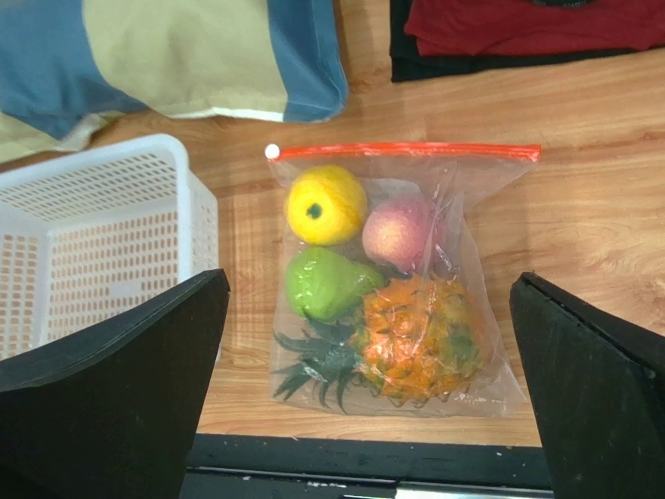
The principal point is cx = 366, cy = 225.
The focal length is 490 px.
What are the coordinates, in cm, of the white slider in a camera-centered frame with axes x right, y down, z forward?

-9.7, -7.5, 50.0

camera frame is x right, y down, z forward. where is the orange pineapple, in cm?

3.8, 8.7, 36.5

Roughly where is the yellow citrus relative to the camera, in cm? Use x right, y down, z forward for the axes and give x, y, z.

-3.6, -1.9, 43.2

